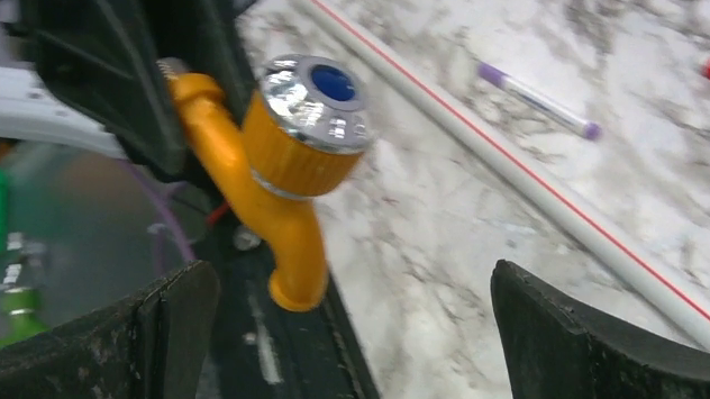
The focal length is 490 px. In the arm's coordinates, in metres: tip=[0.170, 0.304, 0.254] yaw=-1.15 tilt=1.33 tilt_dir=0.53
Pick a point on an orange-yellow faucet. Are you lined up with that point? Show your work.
Orange-yellow faucet: pixel (279, 161)
Where the gripper would land, going straight down: (506, 363)
Error right in the picture ≈ -0.010 m
Error up in the picture ≈ 0.026 m
Picture right, in the arm's axes = (cos(yaw), sin(yaw)) = (cos(-1.15), sin(-1.15)) = (0.408, -0.913)
Picture up, in the arm's axes = (-sin(yaw), cos(yaw)) = (0.913, 0.408)
Move = error right × picture right + error up × picture up = -0.010 × (0.408, -0.913) + 0.026 × (0.913, 0.408) = (0.020, 0.020) m
Target = tip + move = (0.170, 0.304) + (0.020, 0.020) = (0.190, 0.324) m
Length of the move = √(0.020² + 0.020²) = 0.028 m
Lined up (within 0.02 m)? 0.028 ≥ 0.02, so no
